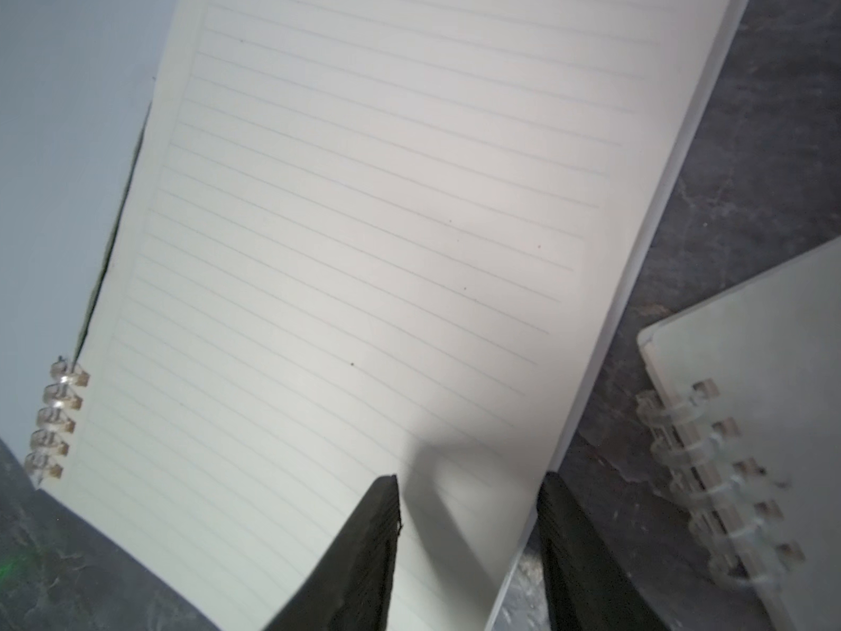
Q1. If the photo were rotated a quarter turn counterclockwise, would the coil end up nearer the bottom or top?
A1. Bottom

Q2. Turn this photo upside down. Is the gripper then to the left or right of the coil?
A2. Left

